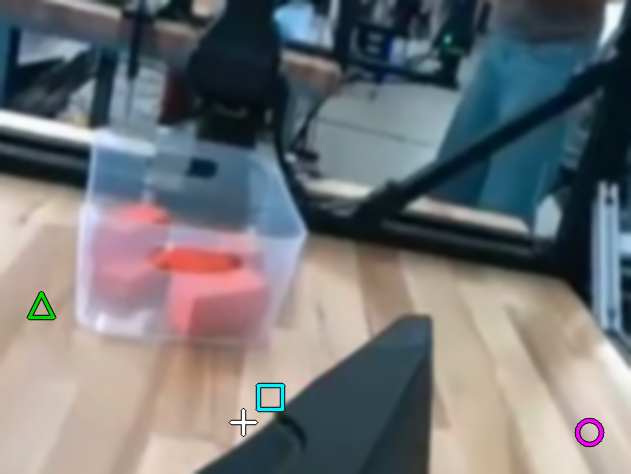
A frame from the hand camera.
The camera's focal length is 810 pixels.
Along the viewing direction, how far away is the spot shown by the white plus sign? 48.3cm
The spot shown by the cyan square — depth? 51.0cm
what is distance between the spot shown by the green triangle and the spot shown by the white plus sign 16.8cm
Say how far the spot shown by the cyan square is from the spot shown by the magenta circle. 21.8cm
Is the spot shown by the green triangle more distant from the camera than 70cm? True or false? false
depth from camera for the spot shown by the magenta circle 53.6cm
